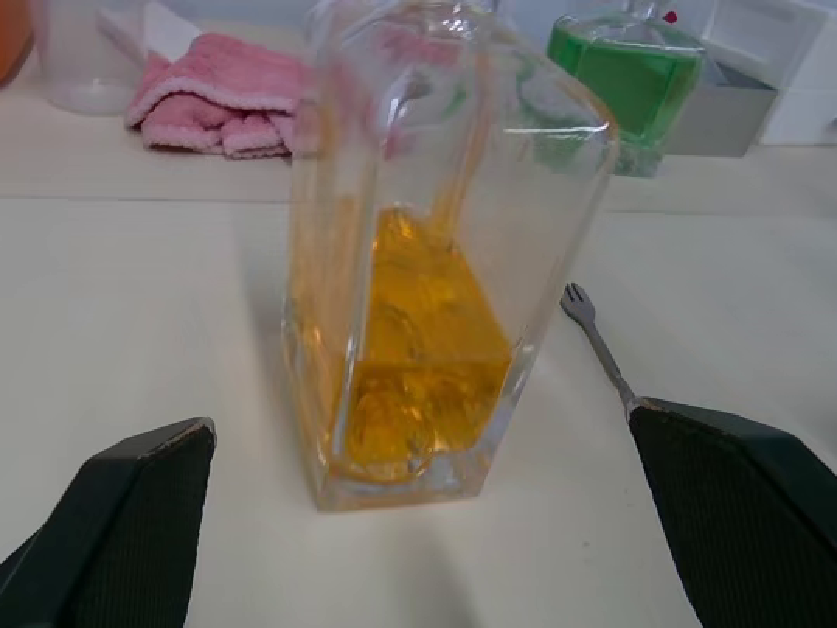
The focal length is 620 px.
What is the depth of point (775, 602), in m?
0.067
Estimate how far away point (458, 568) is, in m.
0.174
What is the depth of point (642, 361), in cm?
26.1
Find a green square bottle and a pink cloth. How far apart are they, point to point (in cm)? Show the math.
Green square bottle: at (640, 62), depth ≈ 39.4 cm
Pink cloth: at (227, 97), depth ≈ 36.1 cm
Gap in the image plane ≈ 26.0 cm
Depth gap = 39.4 - 36.1 = 3.3 cm
Total distance = √(gap in the image plane² + depth gap²) = √(26.0² + 3.3²) = 26.2 cm
